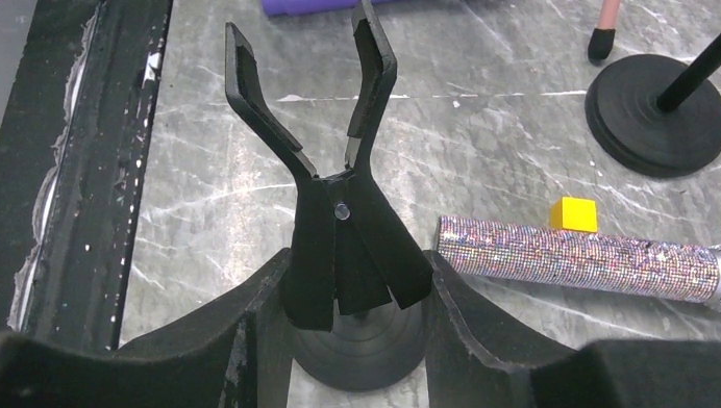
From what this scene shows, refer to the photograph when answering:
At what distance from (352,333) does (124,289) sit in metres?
0.168

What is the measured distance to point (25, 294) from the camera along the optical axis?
0.326 meters

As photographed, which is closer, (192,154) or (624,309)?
(624,309)

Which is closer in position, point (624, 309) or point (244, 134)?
point (624, 309)

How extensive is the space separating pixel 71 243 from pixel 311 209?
12.19 inches

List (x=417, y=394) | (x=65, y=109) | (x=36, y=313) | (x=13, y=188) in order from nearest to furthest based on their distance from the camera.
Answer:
(x=417, y=394) < (x=36, y=313) < (x=13, y=188) < (x=65, y=109)

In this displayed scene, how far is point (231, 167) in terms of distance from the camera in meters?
0.366

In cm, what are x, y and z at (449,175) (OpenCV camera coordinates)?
(7.1, -2.3, 36.0)

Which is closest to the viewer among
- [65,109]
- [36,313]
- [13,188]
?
[36,313]

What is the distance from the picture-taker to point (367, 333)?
0.996 feet

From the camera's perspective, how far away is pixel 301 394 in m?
0.301

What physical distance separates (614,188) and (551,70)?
0.121 m

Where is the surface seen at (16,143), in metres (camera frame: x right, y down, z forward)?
(-0.276, -0.049, 0.371)

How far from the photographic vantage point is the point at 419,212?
348 mm

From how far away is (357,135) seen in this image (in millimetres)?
110

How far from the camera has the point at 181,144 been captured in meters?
0.374

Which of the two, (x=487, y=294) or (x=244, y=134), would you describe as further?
(x=244, y=134)

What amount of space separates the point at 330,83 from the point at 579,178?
222 mm

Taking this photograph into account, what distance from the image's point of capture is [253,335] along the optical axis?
3.68 inches

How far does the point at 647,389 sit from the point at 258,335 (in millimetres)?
80

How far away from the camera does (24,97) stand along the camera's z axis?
387 mm

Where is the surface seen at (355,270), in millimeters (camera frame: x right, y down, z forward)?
(-1, 17, 114)

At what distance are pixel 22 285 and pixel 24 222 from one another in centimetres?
4.9
